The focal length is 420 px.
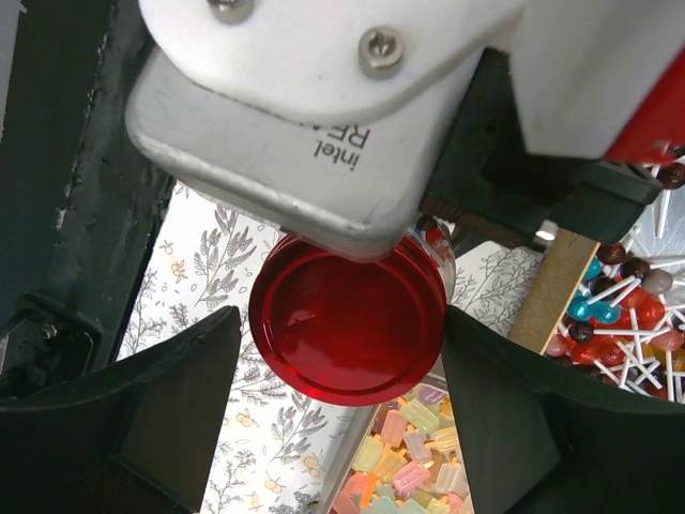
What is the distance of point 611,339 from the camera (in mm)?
237

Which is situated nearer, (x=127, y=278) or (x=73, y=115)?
(x=73, y=115)

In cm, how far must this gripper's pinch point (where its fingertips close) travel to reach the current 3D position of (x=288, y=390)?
18.2

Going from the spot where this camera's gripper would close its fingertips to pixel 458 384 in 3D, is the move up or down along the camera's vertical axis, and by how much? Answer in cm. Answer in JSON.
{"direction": "down", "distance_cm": 1.8}

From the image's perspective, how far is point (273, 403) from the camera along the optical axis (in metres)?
0.317

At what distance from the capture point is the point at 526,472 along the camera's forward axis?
80 mm

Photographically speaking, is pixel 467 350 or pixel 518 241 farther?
pixel 467 350

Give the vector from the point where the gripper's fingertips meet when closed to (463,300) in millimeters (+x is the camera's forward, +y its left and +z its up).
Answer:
(111, -76, -5)

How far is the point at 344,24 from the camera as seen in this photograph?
4.9cm

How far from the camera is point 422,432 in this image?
288mm

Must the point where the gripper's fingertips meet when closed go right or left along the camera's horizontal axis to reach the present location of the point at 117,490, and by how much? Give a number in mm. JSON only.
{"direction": "left", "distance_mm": 37}

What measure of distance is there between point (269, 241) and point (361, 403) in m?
0.155

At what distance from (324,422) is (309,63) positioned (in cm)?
30.1

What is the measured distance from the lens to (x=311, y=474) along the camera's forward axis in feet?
1.103

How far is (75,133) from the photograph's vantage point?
0.270 meters

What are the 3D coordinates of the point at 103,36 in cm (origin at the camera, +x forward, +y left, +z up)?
(24.4, 14.1, 13.2)

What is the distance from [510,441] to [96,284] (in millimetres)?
316

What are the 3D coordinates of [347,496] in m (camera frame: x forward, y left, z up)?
(0.320, -0.003, -0.180)

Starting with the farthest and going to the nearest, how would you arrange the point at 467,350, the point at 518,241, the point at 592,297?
the point at 592,297, the point at 467,350, the point at 518,241

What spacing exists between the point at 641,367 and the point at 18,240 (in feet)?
1.375

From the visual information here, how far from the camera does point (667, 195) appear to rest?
0.707ft

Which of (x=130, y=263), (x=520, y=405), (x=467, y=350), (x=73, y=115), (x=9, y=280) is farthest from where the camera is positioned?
(x=9, y=280)

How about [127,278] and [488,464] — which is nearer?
[488,464]

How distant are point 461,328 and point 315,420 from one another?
0.223 metres

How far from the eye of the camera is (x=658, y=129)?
0.116ft

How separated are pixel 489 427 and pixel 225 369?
0.078 meters

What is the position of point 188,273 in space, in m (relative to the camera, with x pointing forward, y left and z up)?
(0.291, 0.107, -0.008)
